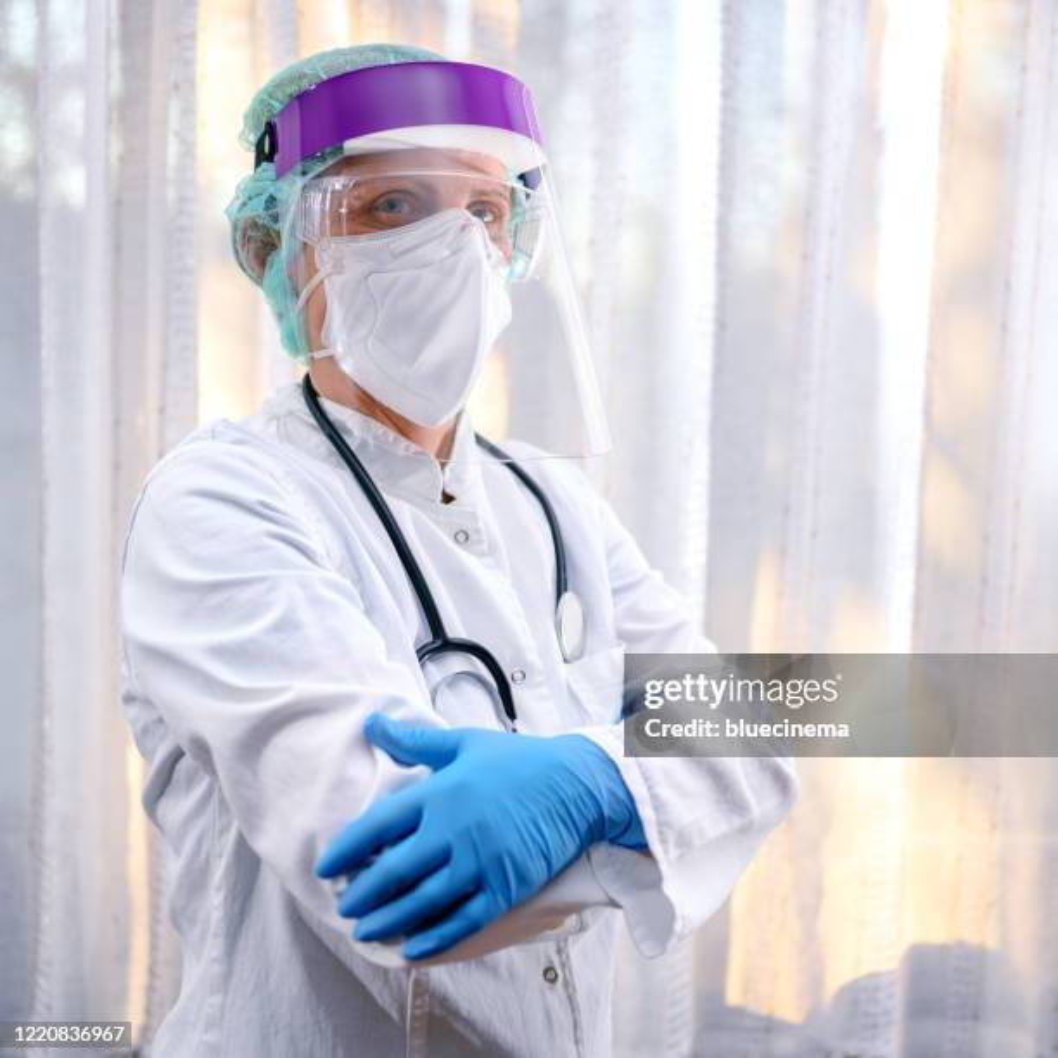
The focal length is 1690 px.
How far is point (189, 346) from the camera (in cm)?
160.5
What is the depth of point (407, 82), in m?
1.120
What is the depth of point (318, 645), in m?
0.994
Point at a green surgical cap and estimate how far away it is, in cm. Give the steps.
Pixel: (274, 192)
Edges: (284, 344), (332, 50)
Apparent span = √((332 − 284)² + (344 − 50)²) = 298 px
Physical span ≈ 21.3 cm
Depth = focal length × physical span / apparent span = 1690 × 21.3 / 298 = 120.8 cm
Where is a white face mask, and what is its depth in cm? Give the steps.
Pixel: (414, 312)
Edges: (396, 410), (431, 216)
Apparent span = √((431 − 396)² + (410 − 216)²) = 197 px
Physical span ≈ 13.4 cm
Depth = focal length × physical span / apparent span = 1690 × 13.4 / 197 = 115.0 cm
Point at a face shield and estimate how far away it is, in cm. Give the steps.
Pixel: (434, 253)
Edges: (337, 76), (545, 453)
Apparent span = √((545 − 337)² + (453 − 76)²) = 431 px
Physical span ≈ 29.3 cm
Depth = focal length × physical span / apparent span = 1690 × 29.3 / 431 = 114.9 cm
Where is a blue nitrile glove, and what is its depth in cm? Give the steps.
Pixel: (472, 830)
Edges: (320, 875), (614, 768)
Apparent span = √((614 − 320)² + (875 − 768)²) = 313 px
Physical span ≈ 17.3 cm
Depth = focal length × physical span / apparent span = 1690 × 17.3 / 313 = 93.4 cm
